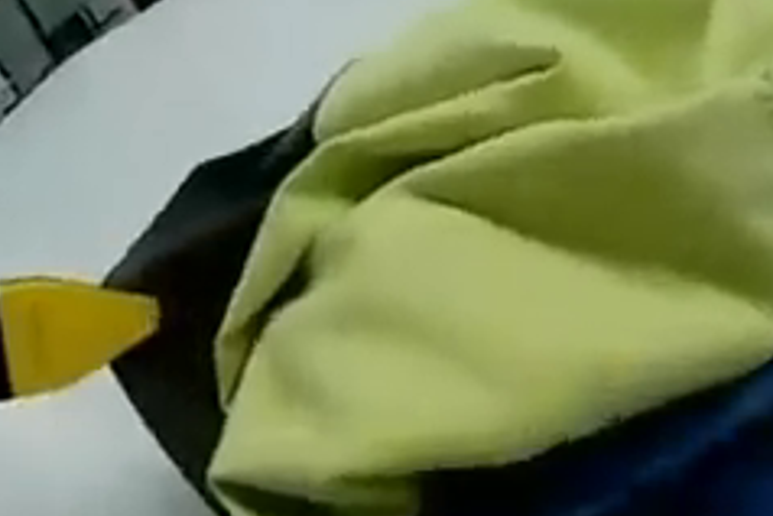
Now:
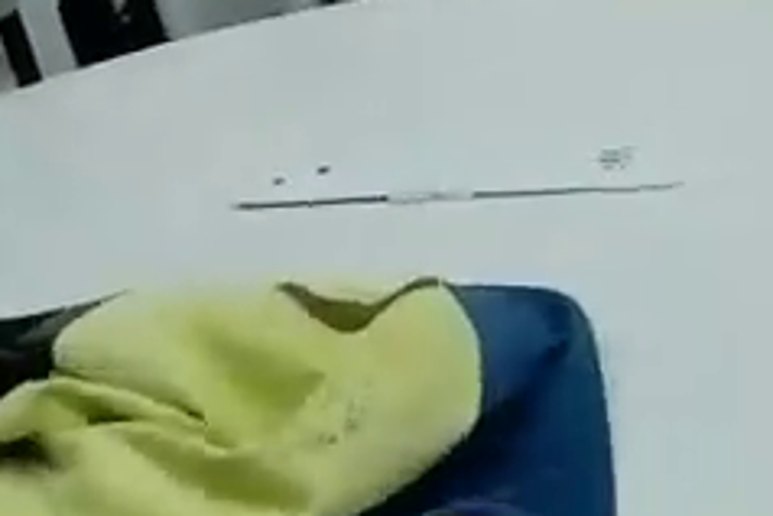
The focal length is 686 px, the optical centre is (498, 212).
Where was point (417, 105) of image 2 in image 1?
out of view
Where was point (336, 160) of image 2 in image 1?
out of view
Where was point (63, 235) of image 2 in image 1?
[269, 74]
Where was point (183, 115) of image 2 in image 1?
out of view
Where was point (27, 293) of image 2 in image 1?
[241, 132]
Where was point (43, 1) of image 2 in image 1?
out of view
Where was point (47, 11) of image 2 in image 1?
out of view
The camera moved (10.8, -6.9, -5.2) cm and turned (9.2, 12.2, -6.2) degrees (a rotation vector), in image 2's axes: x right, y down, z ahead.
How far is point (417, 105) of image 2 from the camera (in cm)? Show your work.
Match in image 1: out of view, so can't triangulate
Estimated depth ≈ 55.5 cm
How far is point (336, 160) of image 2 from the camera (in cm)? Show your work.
Match in image 1: out of view, so can't triangulate
Estimated depth ≈ 49.1 cm
